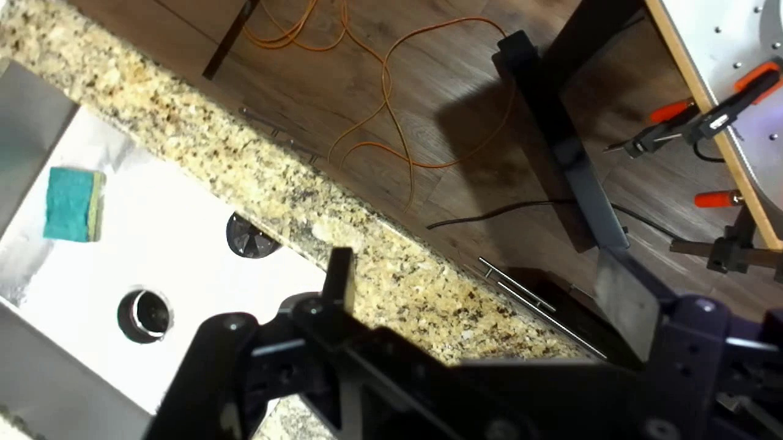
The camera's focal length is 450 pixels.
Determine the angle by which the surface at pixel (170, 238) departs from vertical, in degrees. 88 degrees
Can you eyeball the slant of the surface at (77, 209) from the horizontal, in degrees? 5 degrees
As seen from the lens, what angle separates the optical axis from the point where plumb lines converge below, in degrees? 9 degrees
